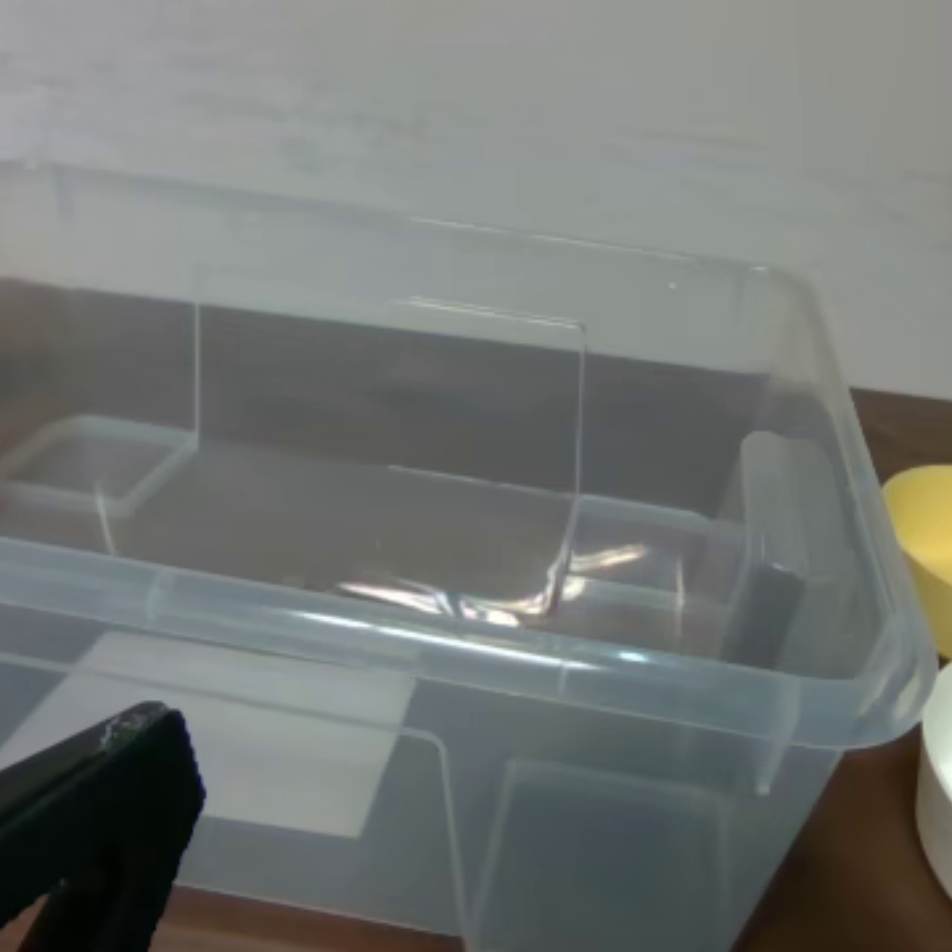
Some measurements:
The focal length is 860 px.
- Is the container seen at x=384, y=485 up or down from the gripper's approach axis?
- down
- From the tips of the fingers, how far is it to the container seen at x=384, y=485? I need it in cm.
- 34.8 cm
